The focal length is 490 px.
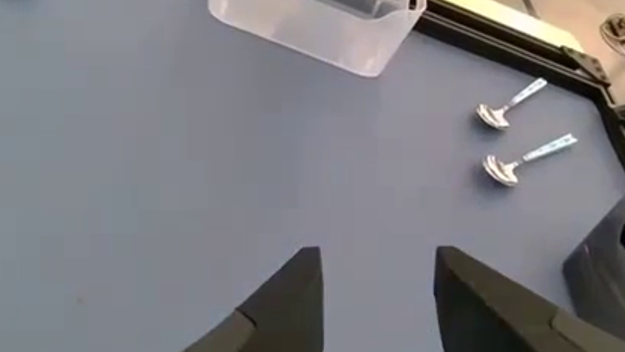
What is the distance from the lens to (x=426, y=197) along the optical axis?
392mm

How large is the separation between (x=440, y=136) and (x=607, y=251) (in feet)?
0.566

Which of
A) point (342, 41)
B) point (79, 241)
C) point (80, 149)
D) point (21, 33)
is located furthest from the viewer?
point (342, 41)

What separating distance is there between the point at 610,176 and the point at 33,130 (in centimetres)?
52.9

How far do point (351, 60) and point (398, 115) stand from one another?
6.8 centimetres

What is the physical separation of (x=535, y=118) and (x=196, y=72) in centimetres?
36.7

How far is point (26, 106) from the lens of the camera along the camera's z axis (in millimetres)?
327

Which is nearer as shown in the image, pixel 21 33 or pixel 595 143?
pixel 21 33

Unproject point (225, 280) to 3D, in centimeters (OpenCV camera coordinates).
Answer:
(-5.1, 6.2, 28.8)

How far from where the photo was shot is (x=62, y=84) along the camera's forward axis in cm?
34.9

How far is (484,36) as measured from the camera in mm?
592

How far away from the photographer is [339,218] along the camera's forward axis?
0.347 m

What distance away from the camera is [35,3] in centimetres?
39.9

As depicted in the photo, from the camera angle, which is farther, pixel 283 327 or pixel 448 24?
pixel 448 24

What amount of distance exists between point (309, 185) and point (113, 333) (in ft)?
0.542

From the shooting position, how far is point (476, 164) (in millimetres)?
444

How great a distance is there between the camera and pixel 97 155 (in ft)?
1.048

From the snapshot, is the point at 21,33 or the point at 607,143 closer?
the point at 21,33

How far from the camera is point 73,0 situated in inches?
16.34

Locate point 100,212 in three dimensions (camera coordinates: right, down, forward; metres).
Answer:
(-0.125, 0.022, 0.292)

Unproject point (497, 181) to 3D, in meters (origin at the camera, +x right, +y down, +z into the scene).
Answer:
(0.168, 0.005, 0.438)

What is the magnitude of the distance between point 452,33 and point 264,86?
0.914 ft

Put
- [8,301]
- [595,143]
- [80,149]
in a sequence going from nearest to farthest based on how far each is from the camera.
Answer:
[8,301] < [80,149] < [595,143]
